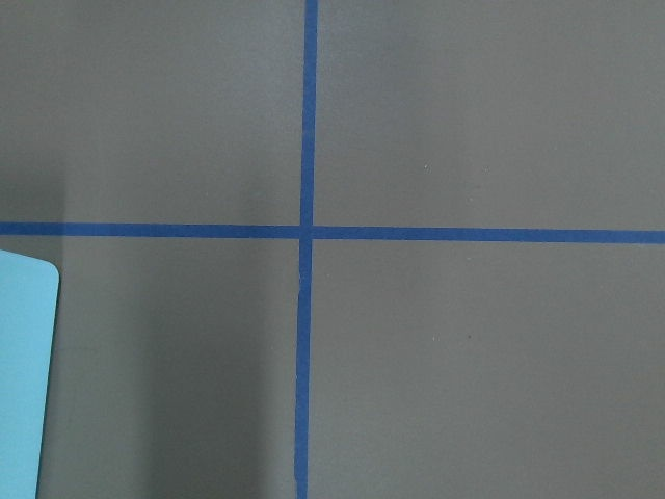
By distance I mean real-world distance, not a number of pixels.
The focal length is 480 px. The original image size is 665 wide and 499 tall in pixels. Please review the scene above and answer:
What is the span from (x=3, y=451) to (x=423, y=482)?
288mm

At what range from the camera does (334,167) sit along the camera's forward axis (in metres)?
0.377

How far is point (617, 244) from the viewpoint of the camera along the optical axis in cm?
37.3

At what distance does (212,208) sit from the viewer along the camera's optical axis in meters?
0.374

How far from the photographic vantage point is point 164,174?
0.375 m

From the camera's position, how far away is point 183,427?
360 mm

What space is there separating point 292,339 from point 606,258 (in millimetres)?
251

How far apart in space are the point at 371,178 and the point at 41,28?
0.292 meters

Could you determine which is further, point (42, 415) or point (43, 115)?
point (43, 115)

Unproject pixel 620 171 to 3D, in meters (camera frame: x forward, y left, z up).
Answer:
(0.378, -0.228, 0.061)

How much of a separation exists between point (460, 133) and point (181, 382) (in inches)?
11.40

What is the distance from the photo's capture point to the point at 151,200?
374 millimetres

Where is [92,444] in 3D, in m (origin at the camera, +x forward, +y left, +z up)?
(0.359, 0.180, -0.148)

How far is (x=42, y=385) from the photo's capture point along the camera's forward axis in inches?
13.76

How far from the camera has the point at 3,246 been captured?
1.213 ft

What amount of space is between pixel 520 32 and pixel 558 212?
0.149 metres

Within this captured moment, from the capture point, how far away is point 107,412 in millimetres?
361

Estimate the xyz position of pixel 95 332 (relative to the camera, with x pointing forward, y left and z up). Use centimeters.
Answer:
(36.5, 18.1, -6.4)

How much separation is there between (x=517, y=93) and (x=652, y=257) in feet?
0.544
